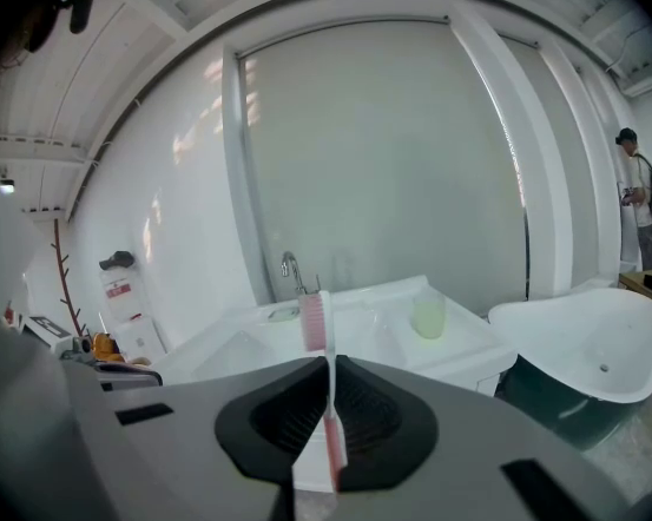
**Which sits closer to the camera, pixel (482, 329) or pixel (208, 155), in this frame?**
It's pixel (482, 329).

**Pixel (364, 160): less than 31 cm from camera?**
no

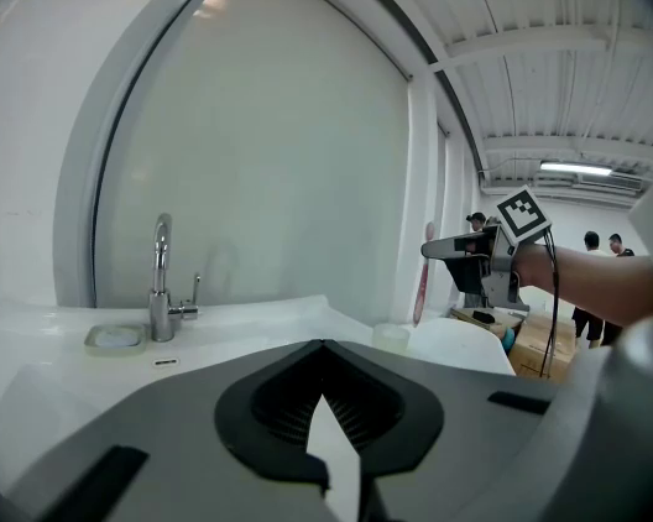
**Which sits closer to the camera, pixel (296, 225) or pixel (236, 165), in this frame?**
It's pixel (236, 165).

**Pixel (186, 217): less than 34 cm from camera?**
no

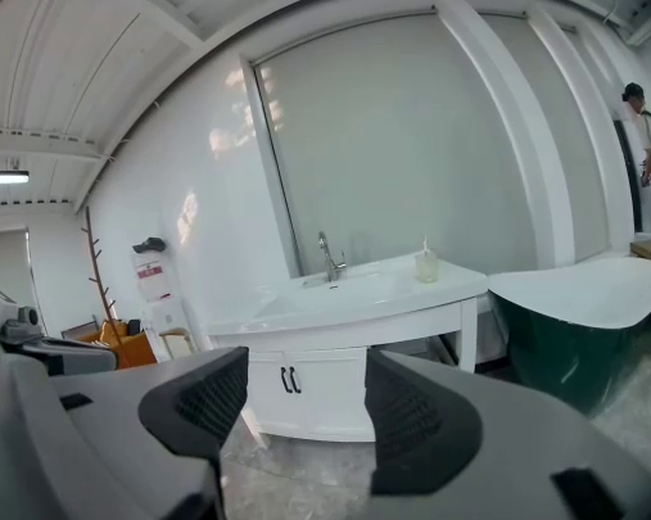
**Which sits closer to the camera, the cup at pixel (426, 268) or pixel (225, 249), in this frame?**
It's the cup at pixel (426, 268).

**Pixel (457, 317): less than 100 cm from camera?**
yes

